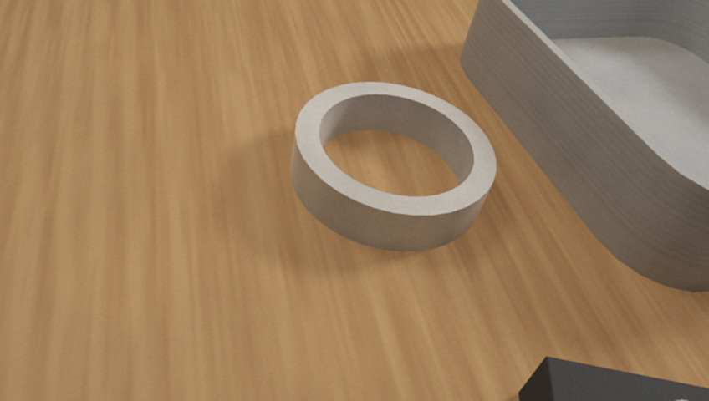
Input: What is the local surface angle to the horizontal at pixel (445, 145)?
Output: Roughly 90 deg.
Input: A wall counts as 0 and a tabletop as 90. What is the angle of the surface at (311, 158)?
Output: Roughly 90 deg.
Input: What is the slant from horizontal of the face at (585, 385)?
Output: Roughly 0 deg.
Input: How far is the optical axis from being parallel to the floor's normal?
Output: Roughly 46 deg.
